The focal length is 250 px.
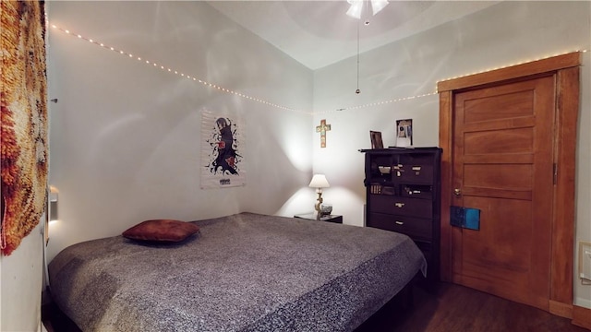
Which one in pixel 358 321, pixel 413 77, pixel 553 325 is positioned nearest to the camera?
pixel 358 321

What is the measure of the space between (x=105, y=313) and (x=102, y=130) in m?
1.36

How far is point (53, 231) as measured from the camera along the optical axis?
163 cm

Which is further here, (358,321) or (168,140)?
(168,140)

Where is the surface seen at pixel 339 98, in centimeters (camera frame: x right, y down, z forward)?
(64, -99, 370)

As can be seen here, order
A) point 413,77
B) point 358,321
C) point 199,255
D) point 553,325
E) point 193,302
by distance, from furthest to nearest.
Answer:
point 413,77, point 553,325, point 199,255, point 358,321, point 193,302

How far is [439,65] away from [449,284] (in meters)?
2.36

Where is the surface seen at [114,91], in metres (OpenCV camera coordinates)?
(-1.37, -0.56, 1.92)

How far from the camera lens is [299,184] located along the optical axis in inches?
147

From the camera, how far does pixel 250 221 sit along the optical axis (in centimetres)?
241

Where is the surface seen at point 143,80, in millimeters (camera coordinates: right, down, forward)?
(-1248, -702, 2088)

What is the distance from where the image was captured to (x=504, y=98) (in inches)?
97.3

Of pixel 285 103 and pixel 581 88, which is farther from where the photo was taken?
pixel 285 103

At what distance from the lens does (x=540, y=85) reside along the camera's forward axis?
2.27 metres

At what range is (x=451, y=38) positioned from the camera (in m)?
2.74

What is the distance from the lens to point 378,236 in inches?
73.9

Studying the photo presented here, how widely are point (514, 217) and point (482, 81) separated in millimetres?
1344

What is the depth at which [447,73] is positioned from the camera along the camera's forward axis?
2.77m

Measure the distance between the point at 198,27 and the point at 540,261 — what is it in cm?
382

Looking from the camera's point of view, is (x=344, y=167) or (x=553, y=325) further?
(x=344, y=167)

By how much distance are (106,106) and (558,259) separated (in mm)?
3799

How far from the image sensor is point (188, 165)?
7.88 feet

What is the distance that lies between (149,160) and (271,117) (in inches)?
63.3
